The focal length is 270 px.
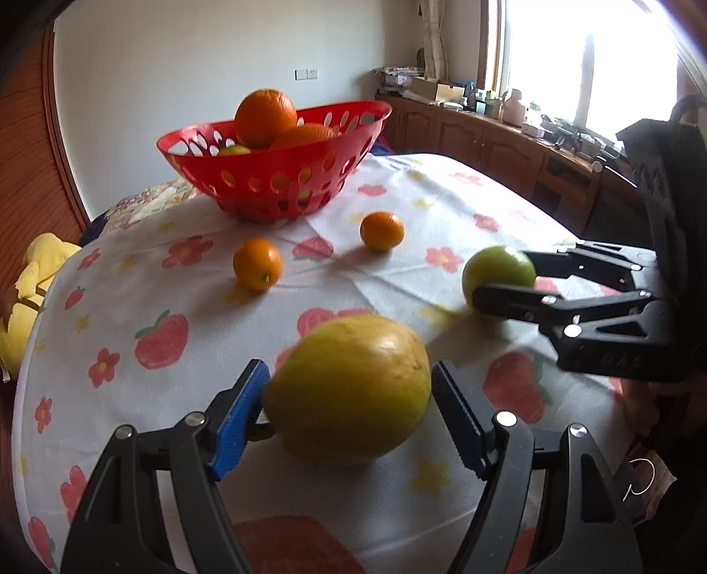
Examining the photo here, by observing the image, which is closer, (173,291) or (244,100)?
(173,291)

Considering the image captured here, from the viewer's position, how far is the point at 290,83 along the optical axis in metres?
1.483

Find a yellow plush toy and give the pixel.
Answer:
(26, 287)

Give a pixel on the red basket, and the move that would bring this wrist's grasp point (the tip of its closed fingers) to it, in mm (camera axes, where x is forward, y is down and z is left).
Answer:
(353, 108), offset (152, -266, -3)

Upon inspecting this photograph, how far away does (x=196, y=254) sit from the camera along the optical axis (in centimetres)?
21.9

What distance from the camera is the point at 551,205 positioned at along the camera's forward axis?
1.088m

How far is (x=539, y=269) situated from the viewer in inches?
6.28

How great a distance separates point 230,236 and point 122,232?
0.193 meters

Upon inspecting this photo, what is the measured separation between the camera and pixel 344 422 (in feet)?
0.259

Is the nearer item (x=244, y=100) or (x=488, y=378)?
(x=488, y=378)

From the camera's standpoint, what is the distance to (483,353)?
0.496 feet

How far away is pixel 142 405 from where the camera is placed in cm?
11.8

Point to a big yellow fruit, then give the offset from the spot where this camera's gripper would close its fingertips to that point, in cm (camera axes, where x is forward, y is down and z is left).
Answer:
(348, 397), offset (-5.1, -0.3, 0.1)

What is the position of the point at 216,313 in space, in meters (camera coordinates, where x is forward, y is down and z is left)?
(0.172, 0.013, 0.093)

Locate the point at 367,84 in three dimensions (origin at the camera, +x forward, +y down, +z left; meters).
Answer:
(1.697, -1.678, -0.131)

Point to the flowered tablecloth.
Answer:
(442, 198)

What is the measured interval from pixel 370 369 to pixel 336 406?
0.016 metres

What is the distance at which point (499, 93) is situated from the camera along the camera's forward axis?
1300mm

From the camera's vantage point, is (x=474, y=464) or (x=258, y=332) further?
(x=258, y=332)

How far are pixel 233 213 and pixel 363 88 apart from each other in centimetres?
215.5

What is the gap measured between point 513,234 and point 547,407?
19.1 cm
